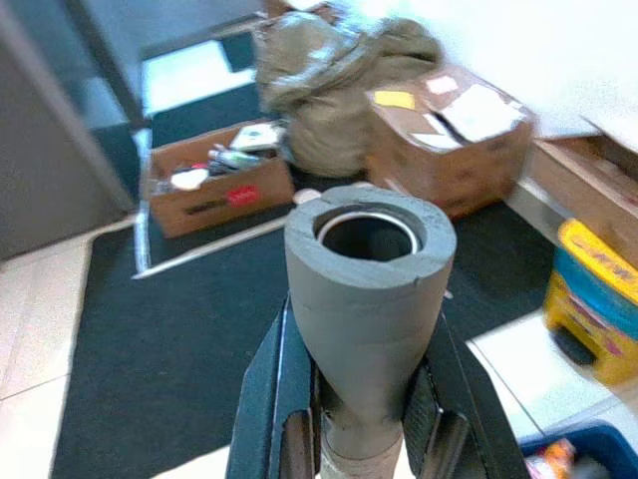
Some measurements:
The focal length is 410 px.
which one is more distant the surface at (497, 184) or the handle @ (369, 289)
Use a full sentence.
Between the surface at (497, 184) and the handle @ (369, 289), the greater distance from the camera belongs to the surface at (497, 184).
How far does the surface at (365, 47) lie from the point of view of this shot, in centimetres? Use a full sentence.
The estimated depth of the surface at (365, 47) from the camera is 112.9 centimetres.
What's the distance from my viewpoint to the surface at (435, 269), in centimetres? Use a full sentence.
The z-distance from the camera to the surface at (435, 269) is 6.1 centimetres.
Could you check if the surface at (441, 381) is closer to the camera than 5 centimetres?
No
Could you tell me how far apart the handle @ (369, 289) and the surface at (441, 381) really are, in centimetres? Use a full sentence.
The direct distance between the handle @ (369, 289) and the surface at (441, 381) works out to 2.5 centimetres.
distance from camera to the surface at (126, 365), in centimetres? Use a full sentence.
The range from the camera to the surface at (126, 365) is 100.4 centimetres.
